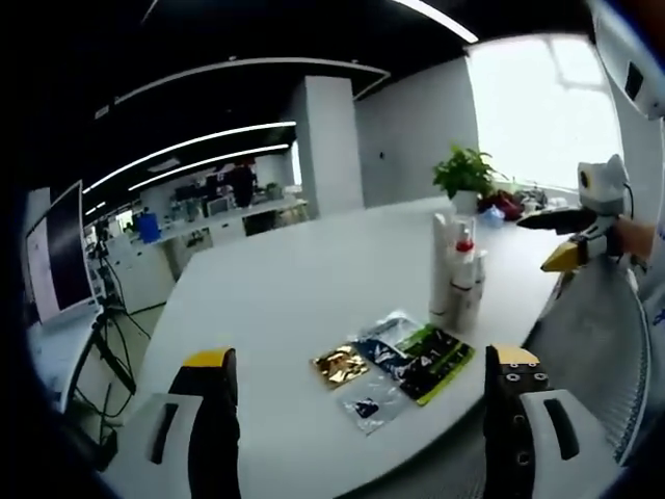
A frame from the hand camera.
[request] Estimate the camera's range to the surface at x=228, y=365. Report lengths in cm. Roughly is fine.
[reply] ~8 centimetres
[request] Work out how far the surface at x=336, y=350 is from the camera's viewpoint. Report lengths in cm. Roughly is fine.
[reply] ~30 centimetres
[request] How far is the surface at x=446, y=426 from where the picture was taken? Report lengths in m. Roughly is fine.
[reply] ~0.16 metres
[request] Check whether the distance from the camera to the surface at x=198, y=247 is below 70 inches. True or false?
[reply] false
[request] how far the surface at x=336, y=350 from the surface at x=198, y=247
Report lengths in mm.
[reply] ~3973 millimetres
